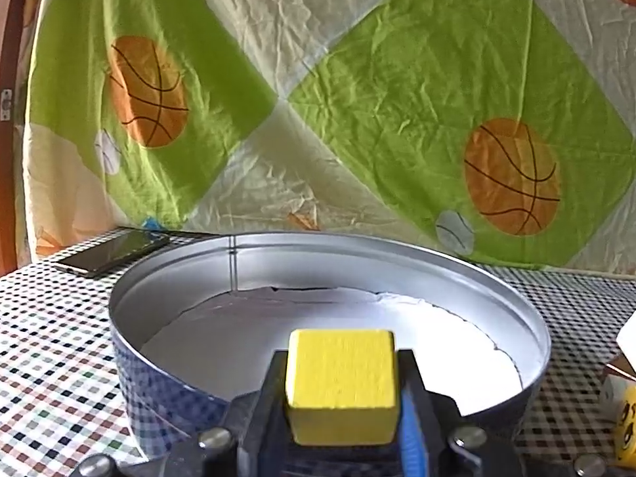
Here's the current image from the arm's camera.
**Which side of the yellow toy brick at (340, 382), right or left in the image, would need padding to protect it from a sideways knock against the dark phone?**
Left

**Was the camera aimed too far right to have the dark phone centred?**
Yes

